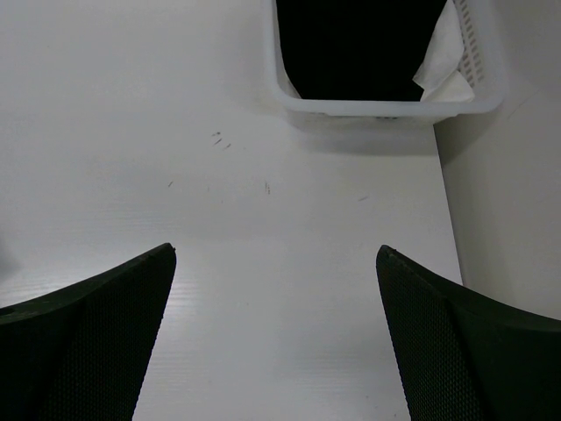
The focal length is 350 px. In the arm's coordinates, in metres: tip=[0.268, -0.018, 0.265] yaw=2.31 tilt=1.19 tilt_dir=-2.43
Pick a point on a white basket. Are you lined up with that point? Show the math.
White basket: at (482, 67)
Spot straight below the gripper: (268, 295)
Error right in the picture ~ 0.250 m
Error up in the picture ~ 0.261 m
Picture right, in the arm's axes = (cos(yaw), sin(yaw)) = (cos(2.31), sin(2.31)) = (-0.674, 0.739)
Picture up, in the arm's axes = (-sin(yaw), cos(yaw)) = (-0.739, -0.674)
Move = error right * picture right + error up * picture up = 0.250 * (-0.674, 0.739) + 0.261 * (-0.739, -0.674) = (-0.361, 0.009) m
Target = tip + move = (0.268, -0.018) + (-0.361, 0.009) = (-0.093, -0.009) m
Length of the move = sqrt((-0.361)**2 + 0.009**2) = 0.361 m
Lined up (within 0.02 m)? 0.361 >= 0.02, so no
